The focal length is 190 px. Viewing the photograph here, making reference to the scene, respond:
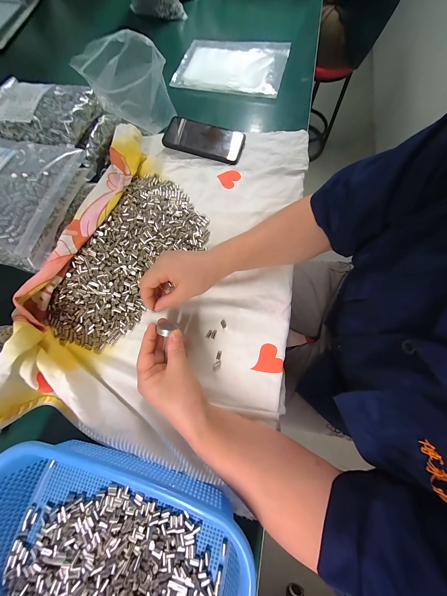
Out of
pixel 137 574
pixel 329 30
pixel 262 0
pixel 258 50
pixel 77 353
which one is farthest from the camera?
pixel 329 30

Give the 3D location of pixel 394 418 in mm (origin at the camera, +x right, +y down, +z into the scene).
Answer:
(165, 117, 189)

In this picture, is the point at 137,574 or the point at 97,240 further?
the point at 97,240

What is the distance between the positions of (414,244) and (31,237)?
0.447 metres

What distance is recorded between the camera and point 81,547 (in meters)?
0.226

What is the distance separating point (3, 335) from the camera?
0.234 meters

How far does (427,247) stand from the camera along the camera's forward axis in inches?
6.59

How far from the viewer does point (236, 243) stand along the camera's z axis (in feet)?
0.866

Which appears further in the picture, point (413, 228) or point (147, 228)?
point (147, 228)

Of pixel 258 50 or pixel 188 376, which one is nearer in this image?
pixel 188 376

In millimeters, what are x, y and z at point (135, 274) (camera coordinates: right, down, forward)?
(-144, -38, 320)

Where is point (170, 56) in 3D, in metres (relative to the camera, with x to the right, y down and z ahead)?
(-0.185, -0.847, 0.685)

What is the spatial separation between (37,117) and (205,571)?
662mm

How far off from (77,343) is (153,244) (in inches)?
7.82

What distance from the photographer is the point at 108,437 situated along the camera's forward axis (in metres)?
0.238

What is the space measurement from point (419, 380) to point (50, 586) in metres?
0.444

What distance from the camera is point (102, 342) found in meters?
0.303

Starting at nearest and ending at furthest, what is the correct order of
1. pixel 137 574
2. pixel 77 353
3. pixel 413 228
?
pixel 413 228 < pixel 137 574 < pixel 77 353

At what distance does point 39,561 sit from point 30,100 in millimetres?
634

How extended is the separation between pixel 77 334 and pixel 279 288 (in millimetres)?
329

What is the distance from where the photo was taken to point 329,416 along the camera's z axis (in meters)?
0.392

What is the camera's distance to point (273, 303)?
31.4 centimetres

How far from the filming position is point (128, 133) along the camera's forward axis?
37.0 centimetres
